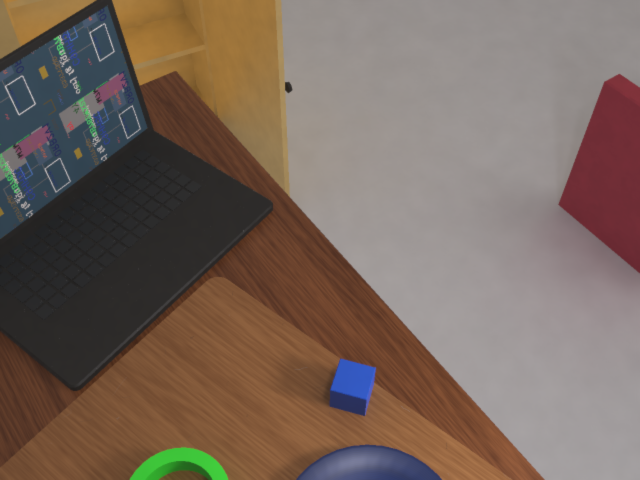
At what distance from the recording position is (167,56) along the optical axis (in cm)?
211.2

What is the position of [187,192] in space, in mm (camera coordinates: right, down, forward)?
(-173, -62, 995)

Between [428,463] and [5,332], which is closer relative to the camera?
[428,463]

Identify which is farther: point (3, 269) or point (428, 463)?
point (3, 269)

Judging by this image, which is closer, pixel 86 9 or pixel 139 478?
pixel 139 478

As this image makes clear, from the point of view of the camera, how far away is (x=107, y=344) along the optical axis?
85.3 cm

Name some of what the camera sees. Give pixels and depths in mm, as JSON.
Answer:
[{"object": "block", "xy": [352, 387], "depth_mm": 790}]

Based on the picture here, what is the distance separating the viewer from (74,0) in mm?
2049

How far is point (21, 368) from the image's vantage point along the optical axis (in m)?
0.847

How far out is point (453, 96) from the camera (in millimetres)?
2437

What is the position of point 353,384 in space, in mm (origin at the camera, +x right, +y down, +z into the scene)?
(35, 150, 792)

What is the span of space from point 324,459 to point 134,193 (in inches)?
17.28

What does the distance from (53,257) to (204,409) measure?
0.280 metres

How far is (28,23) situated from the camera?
203.8 centimetres

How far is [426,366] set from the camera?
2.788 ft

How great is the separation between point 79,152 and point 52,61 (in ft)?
0.430

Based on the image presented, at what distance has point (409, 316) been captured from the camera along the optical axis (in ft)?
6.291

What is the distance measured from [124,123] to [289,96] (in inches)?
57.33
